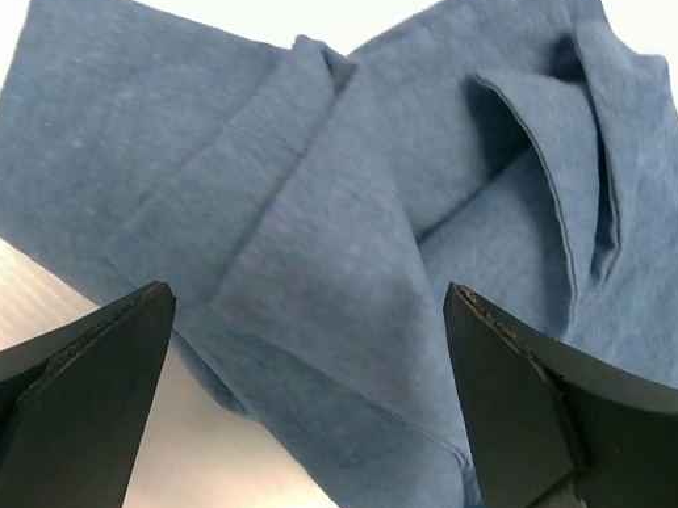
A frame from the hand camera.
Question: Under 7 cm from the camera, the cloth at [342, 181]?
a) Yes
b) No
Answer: b)

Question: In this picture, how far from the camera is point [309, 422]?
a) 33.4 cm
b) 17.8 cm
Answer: b)

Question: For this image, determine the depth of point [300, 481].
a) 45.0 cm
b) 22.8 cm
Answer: b)

